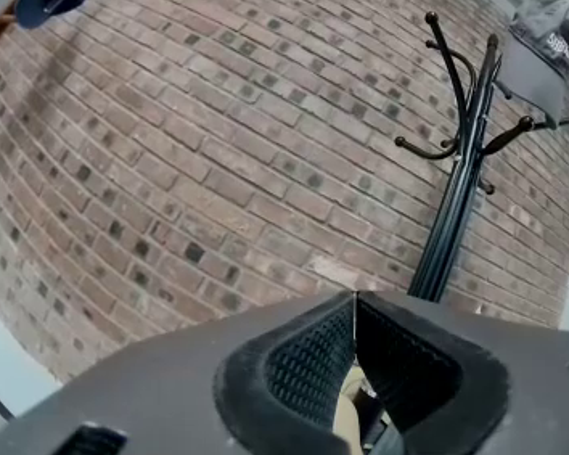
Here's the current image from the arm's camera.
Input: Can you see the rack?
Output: Yes.
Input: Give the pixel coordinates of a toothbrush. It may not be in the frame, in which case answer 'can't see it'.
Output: can't see it
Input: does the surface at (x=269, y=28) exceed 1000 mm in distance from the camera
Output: No.
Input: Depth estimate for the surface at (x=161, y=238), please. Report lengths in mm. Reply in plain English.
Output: Roughly 596 mm.
